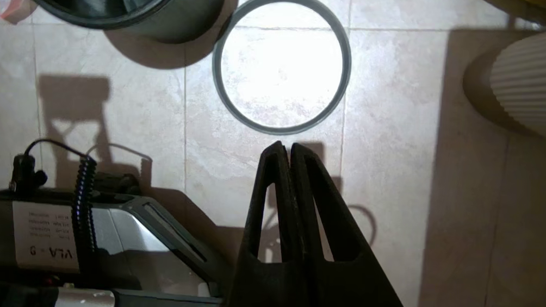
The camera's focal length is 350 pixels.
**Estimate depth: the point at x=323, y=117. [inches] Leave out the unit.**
26.6

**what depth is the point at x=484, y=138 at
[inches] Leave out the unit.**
26.1

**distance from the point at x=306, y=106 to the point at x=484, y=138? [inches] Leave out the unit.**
13.3

